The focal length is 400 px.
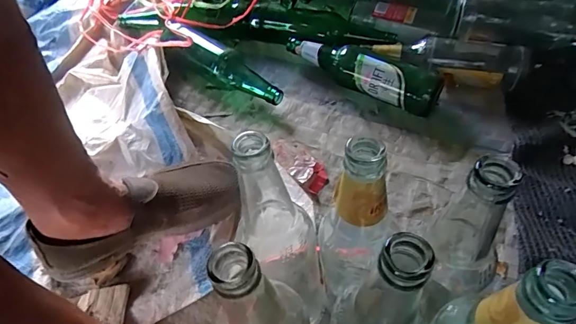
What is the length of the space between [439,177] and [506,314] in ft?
1.159

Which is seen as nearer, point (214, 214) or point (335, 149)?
point (214, 214)

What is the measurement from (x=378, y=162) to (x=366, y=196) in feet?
0.103

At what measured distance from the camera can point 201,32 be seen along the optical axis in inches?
29.62

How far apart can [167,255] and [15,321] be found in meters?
0.262

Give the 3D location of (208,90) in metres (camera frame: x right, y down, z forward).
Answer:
(-0.141, -0.128, 0.715)

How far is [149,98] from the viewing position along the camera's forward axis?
2.147 ft

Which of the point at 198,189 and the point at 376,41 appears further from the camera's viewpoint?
the point at 376,41

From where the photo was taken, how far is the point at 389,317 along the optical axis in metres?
0.268

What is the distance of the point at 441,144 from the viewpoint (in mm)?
615

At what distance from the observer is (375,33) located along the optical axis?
715mm

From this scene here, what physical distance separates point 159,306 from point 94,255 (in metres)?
0.102

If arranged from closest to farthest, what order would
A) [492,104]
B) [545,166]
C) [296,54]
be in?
[545,166]
[492,104]
[296,54]

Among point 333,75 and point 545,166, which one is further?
point 333,75

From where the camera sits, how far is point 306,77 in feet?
2.342

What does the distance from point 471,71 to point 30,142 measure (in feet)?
2.029

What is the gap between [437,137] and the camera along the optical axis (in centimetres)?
62.0

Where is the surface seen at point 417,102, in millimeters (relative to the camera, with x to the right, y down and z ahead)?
(201, -92, 624)

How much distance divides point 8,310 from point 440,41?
0.665 meters

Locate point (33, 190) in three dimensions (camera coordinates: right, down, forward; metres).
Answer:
(-0.249, 0.028, 0.392)

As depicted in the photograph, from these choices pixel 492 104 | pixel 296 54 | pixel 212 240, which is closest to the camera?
pixel 212 240

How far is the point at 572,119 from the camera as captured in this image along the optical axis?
0.598m

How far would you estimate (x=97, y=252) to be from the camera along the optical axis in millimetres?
477
